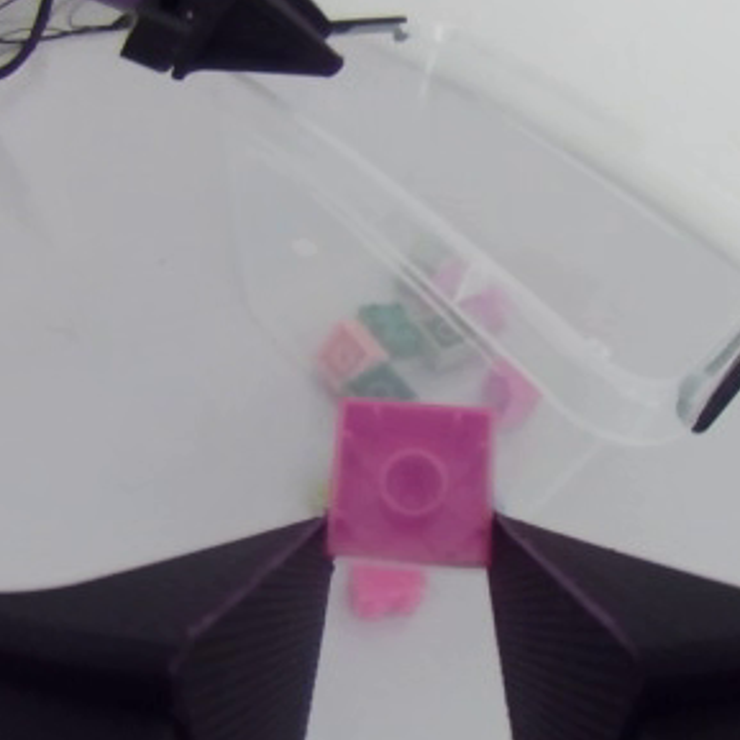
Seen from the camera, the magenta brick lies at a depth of 4in.
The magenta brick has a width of 1in.
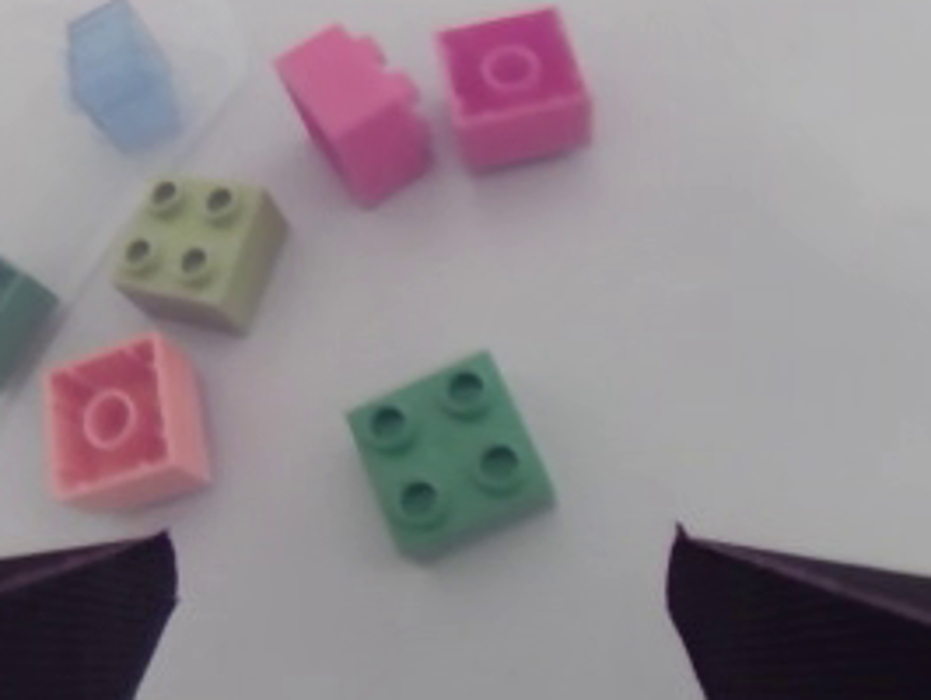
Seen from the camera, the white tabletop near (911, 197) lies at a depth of 7in.
